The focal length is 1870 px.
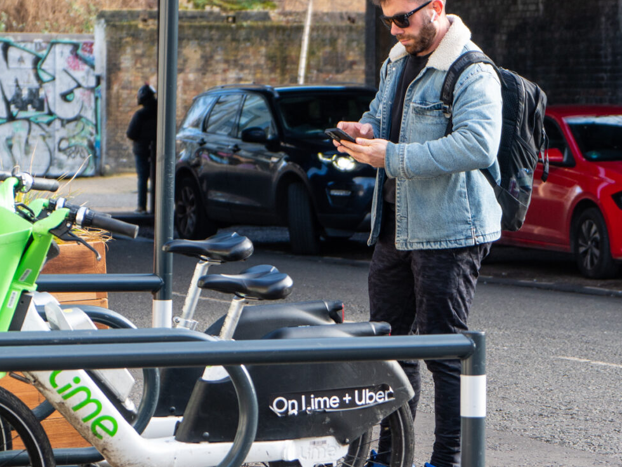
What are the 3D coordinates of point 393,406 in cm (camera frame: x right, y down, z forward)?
(26, 55, 602)

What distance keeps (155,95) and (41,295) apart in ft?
71.8

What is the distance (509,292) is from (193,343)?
429 inches

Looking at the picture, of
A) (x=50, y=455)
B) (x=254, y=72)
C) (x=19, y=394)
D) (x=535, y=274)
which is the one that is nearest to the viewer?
(x=50, y=455)

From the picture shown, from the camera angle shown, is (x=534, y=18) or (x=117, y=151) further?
(x=117, y=151)

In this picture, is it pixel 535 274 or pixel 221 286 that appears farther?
pixel 535 274

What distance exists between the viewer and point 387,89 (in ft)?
23.1

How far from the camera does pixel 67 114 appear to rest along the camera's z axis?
121ft

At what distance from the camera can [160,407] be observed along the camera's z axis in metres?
5.86

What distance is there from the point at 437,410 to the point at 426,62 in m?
1.27

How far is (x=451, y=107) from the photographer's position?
6.68m

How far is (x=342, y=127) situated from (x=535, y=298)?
8496mm

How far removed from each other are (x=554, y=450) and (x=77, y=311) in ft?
9.73

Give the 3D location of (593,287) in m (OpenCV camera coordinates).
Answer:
(2.40, 0.46, 16.06)

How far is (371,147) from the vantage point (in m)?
6.51

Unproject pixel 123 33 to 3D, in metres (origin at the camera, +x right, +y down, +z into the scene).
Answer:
(-3.73, -3.96, 36.93)

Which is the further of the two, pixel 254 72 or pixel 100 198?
pixel 254 72

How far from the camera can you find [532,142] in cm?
695

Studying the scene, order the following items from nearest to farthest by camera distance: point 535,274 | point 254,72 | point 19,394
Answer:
point 19,394, point 535,274, point 254,72

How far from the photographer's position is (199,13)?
1445 inches

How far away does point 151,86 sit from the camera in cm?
2919

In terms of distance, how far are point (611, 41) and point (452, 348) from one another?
17.5 meters

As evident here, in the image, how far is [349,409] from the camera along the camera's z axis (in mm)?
5921
